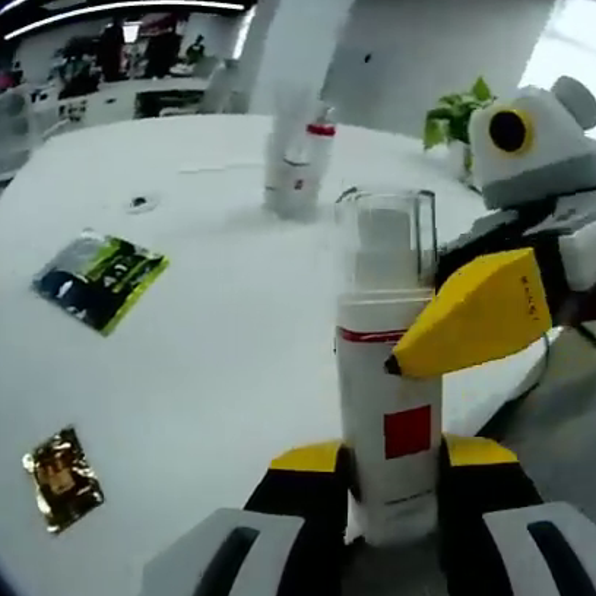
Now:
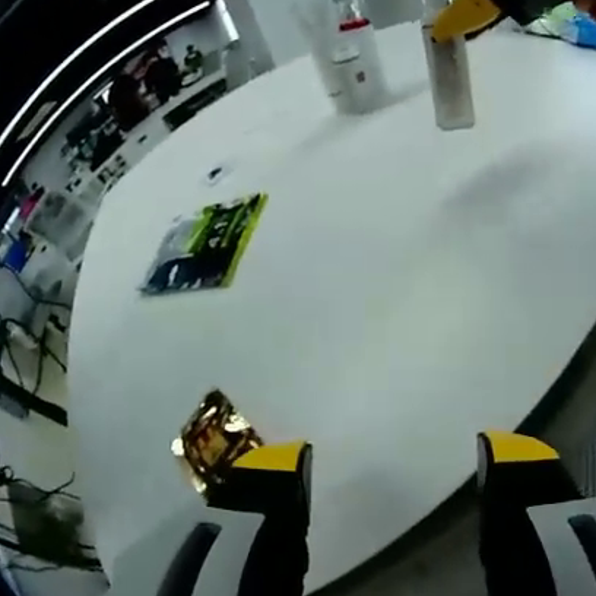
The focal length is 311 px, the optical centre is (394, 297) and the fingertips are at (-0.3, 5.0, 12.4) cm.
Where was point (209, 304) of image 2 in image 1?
[86, 341]
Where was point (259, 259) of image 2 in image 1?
[139, 322]
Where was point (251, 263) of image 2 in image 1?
[132, 324]
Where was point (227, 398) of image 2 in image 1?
[78, 442]
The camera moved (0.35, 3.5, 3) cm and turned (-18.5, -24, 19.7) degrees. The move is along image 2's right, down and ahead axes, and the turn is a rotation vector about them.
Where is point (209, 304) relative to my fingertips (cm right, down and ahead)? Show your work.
Match in image 1: (86, 341)
Lens distortion: too large to triangulate
Depth: about 22.5 cm
Right of the camera: about -15.3 cm
Down from the camera: about 0.6 cm
Offset = (right, down, depth) - fingertips = (-15.3, 0.6, 22.5) - (-0.3, 5.0, 12.4) = (-15.0, -4.4, 10.1) cm
Would the fingertips close on that exact spot? no
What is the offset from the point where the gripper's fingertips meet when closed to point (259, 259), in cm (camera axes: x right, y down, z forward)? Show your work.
Match in image 1: (139, 322)
Lens distortion: too large to triangulate
Depth: about 23.9 cm
Right of the camera: about -11.2 cm
Down from the camera: about -3.1 cm
Offset = (right, down, depth) - fingertips = (-11.2, -3.1, 23.9) - (-0.3, 5.0, 12.4) = (-10.9, -8.1, 11.5) cm
Would the fingertips close on that exact spot? no
